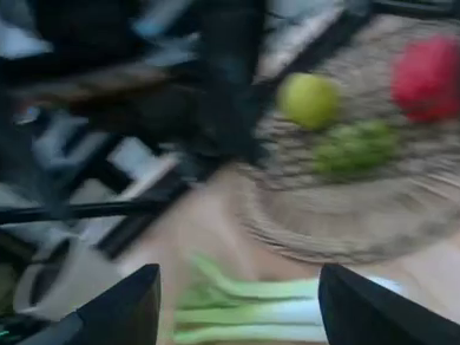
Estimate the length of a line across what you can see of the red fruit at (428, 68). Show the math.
Actual span ≈ 9.0 cm
Edges: (425, 121), (431, 35)
Span in the image = sqrt((431 - 425)^2 + (121 - 35)^2) = 86 px
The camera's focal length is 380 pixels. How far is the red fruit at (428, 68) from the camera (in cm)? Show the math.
Depth = focal length * actual span / span in the image = 380 * 9.0 / 86 = 39.8 cm
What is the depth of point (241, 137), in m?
0.17
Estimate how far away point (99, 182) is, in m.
1.09
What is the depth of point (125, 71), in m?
0.19
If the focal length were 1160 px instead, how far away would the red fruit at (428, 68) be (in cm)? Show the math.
Depth = focal length * actual span / span in the image = 1160 * 9.0 / 86 = 121.4 cm
